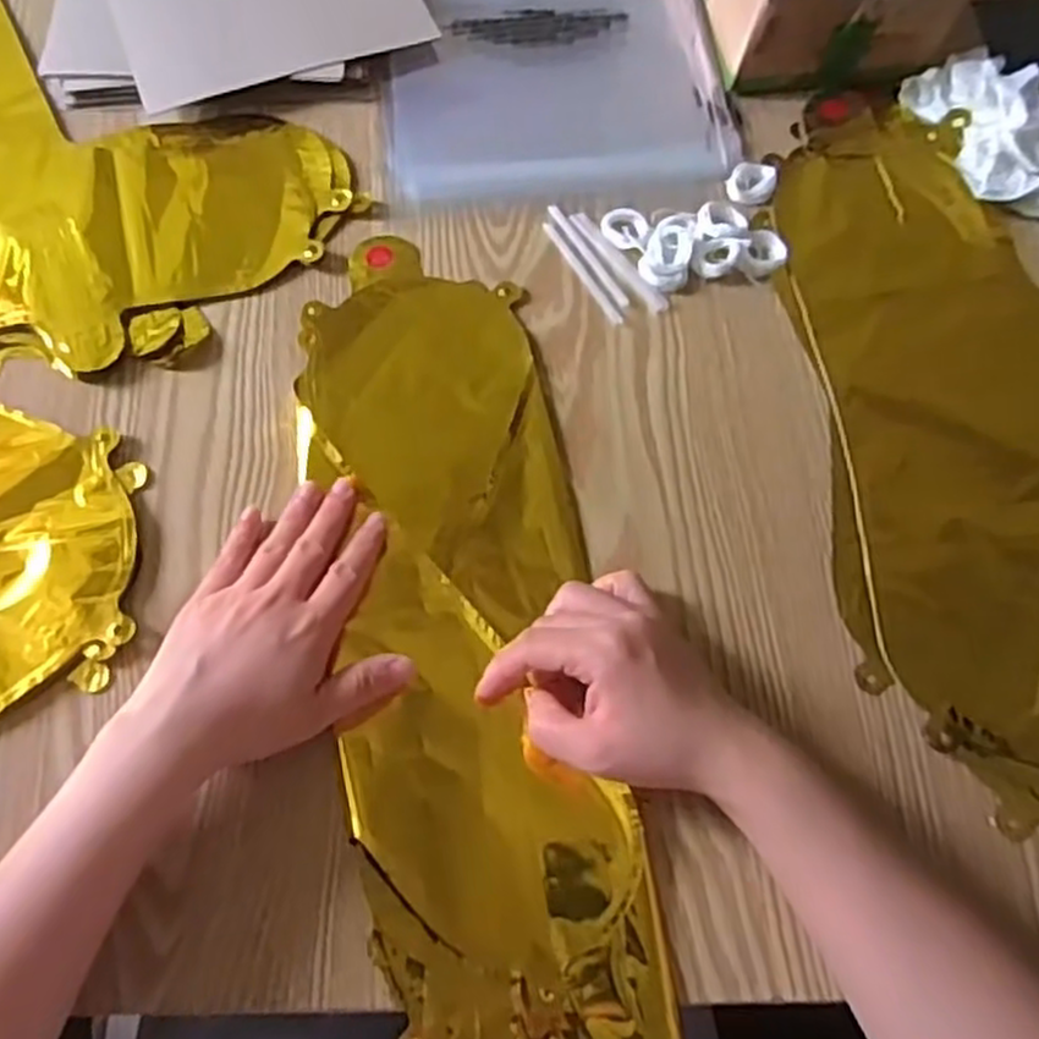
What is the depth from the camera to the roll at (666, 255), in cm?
51.3
